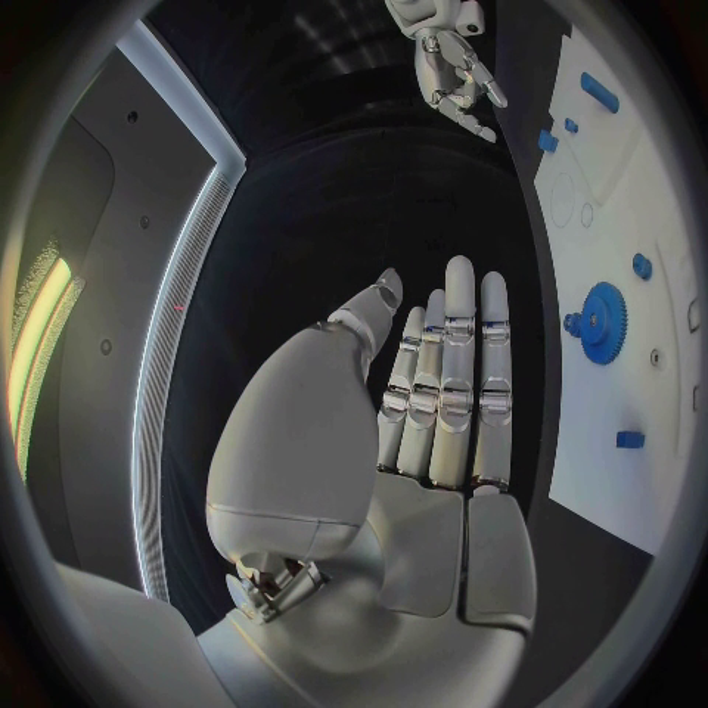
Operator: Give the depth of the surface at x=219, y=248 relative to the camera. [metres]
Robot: 1.054 metres
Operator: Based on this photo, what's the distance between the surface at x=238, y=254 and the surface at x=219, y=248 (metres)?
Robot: 0.329 metres
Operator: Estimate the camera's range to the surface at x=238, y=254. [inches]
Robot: 35.9 inches
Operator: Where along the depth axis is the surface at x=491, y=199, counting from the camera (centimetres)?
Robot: 44.9 centimetres
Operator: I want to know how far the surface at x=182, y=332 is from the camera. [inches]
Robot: 40.2 inches
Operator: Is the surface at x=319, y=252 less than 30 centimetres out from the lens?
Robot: No
